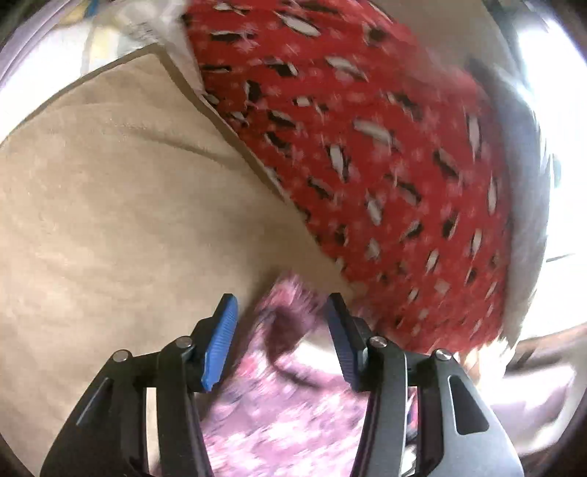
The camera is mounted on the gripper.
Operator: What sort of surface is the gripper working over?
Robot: It's working over a spread of soft, fabric-like material, some plain and some patterned.
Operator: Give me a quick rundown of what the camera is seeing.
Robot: Two black gripper fingers with blue inner pads reach in from the bottom, over a bunched pink and mauve patterned fabric. Behind it are a plain tan fabric-like surface and a red fabric with black and white marks. Paler, blurry material shows along the right side and in the top left corner.
Operator: From the camera's point of view, which is nearer: the point at (202, 278) or the point at (384, 369)?
Robot: That would be the point at (384, 369).
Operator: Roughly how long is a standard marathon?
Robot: A marathon is about 42.2 km, or 26.2 miles.
Operator: How far is the point at pixel (110, 220) from me, looking through this camera? Give it in centimeters.
Robot: Approximately 12.1cm.
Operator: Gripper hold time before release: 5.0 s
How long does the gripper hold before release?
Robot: The gripper holds for 5.0 s before release.
Operator: What depth does the camera see the point at (204, 234) at? Give it in centimeters.
Robot: Its depth is about 17.9cm.
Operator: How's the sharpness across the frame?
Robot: Soft overall, blurrier toward the right edge
